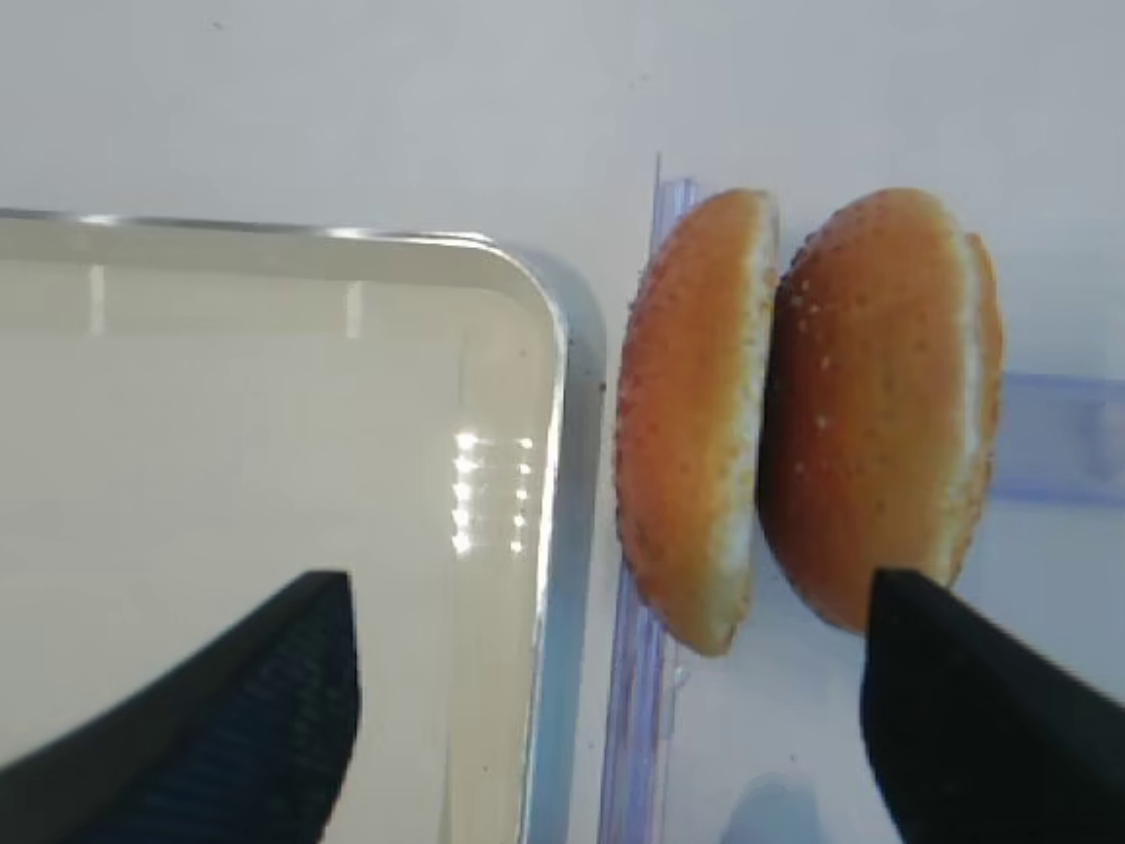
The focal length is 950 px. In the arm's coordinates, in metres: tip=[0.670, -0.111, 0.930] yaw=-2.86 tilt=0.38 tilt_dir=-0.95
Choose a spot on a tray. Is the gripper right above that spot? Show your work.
Tray: pixel (273, 427)
Going straight down, the gripper lands at: (643, 569)
Offset right in the picture ≈ -0.114 m
Offset up in the picture ≈ 0.024 m
Picture right, in the arm's axes = (cos(yaw), sin(yaw)) = (cos(-2.86), sin(-2.86)) = (-0.961, -0.278)
Picture up, in the arm's axes = (-sin(yaw), cos(yaw)) = (0.278, -0.961)
Move = offset right × picture right + offset up × picture up = -0.114 × (-0.961, -0.278) + 0.024 × (0.278, -0.961) = (0.116, 0.009) m
New position = tip + move = (0.670, -0.111) + (0.116, 0.009) = (0.786, -0.102) m
Distance to move = √(0.116² + 0.009²) = 0.116 m
Lined up (within 0.02 m)? 0.116 ≥ 0.02, so no
